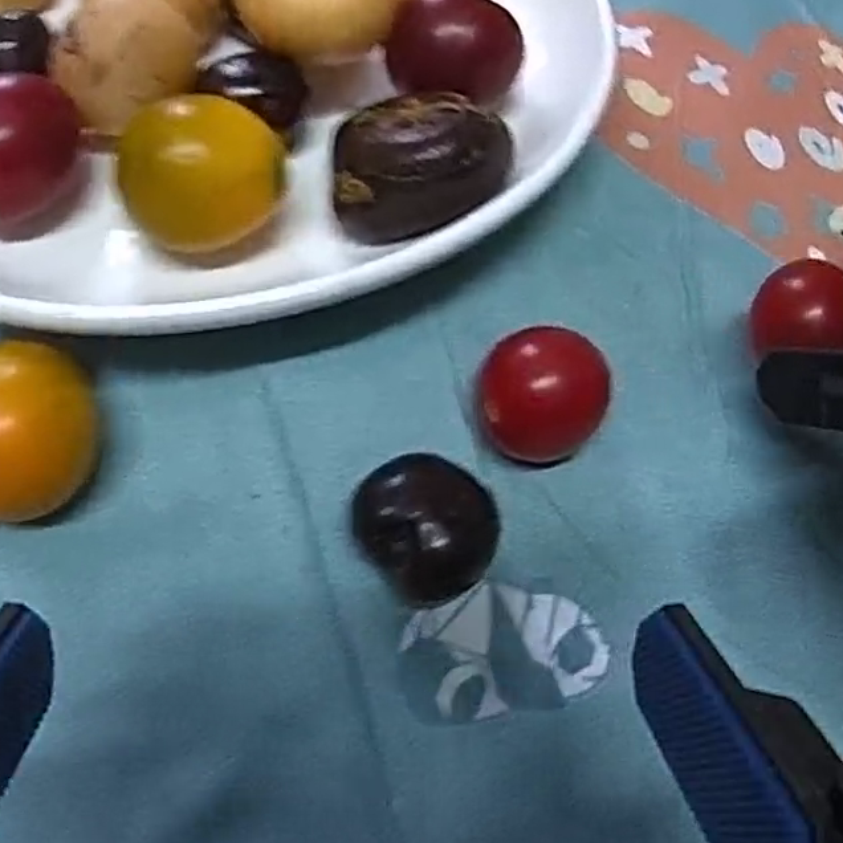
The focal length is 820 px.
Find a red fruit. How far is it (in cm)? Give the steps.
Pixel: (542, 387)
Edges: (543, 326), (543, 463)
Size in the image = 463 - 326 = 137 px
Actual size: about 3.0 cm
Distance = focal length * actual size / size in the image = 820 * 3.0 / 137 = 18.0 cm
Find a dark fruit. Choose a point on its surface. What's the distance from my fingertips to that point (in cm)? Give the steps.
Where the fingertips would meet: pixel (338, 599), depth: about 13.1 cm
Dark fruit: pixel (424, 518), depth: about 16.1 cm
Ahead = object depth - fingertip depth = 16.1 - 13.1 = 3.0 cm
Right of the fingertips: about 1.7 cm
Down from the fingertips: about -0.8 cm
Distance = sqrt(ahead^2 + right^2 + down^2) = sqrt(3.0^2 + 1.7^2 + (-0.8)^2) = 3.5 cm
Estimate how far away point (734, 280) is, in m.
0.22
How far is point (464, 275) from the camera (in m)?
0.21
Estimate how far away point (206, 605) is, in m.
0.17
